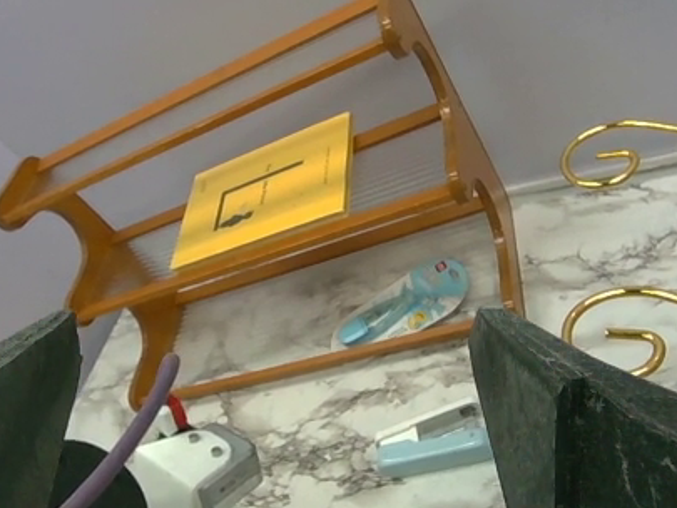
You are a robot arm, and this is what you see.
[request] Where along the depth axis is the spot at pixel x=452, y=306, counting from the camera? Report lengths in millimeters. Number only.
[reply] 679
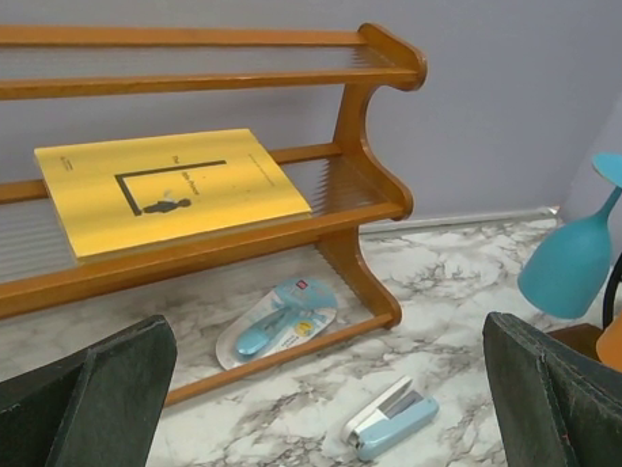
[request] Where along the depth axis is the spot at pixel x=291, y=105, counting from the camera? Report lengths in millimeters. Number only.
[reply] 643
